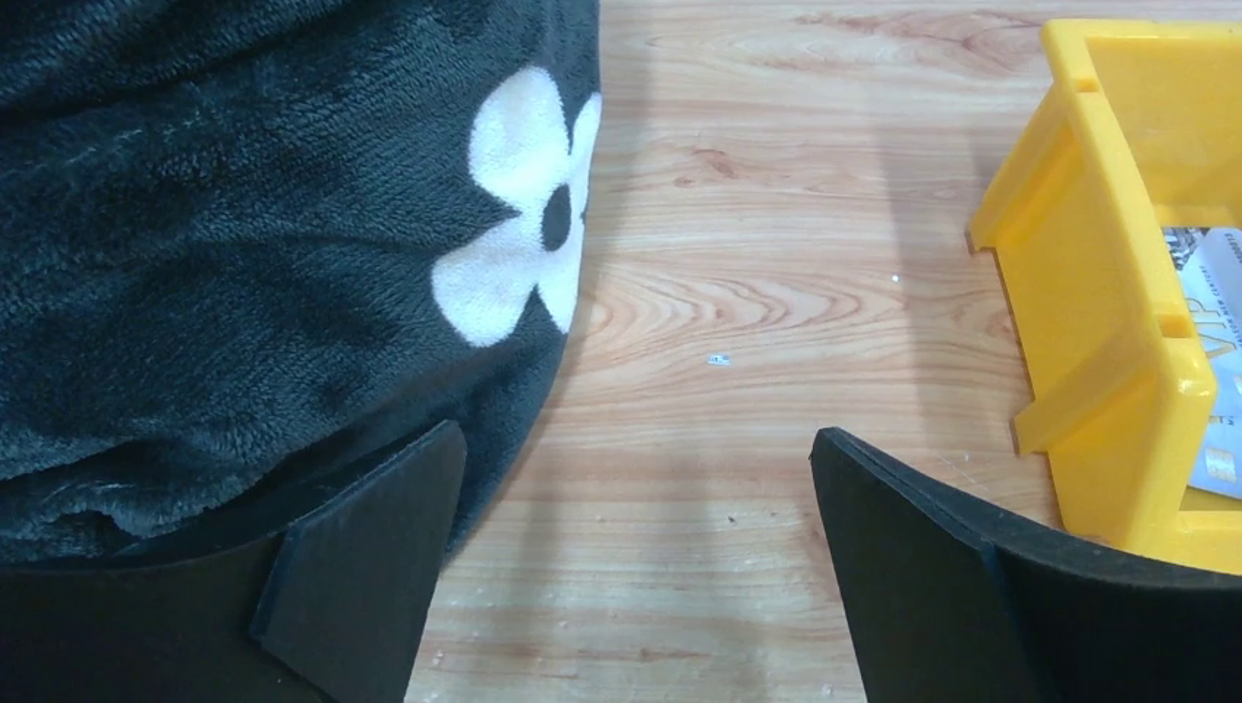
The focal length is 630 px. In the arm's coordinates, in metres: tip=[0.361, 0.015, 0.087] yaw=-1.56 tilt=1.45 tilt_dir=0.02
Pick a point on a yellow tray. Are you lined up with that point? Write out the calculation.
Yellow tray: at (1124, 167)
Going straight down, the gripper lands at: (646, 534)
Error right in the image ~ 0.139 m
Error up in the image ~ 0.078 m
Image right, in the arm's axes = (cos(yaw), sin(yaw)) = (cos(-1.56), sin(-1.56)) = (0.011, -1.000)
Image up, in the arm's axes = (-sin(yaw), cos(yaw)) = (1.000, 0.011)
Move = error right * image right + error up * image up = 0.139 * (0.011, -1.000) + 0.078 * (1.000, 0.011) = (0.080, -0.138) m
Goal = tip + move = (0.361, 0.015) + (0.080, -0.138) = (0.441, -0.123) m
Distance to move = sqrt(0.080**2 + (-0.138)**2) = 0.160 m
Lined up (within 0.02 m)? 0.160 >= 0.02, so no
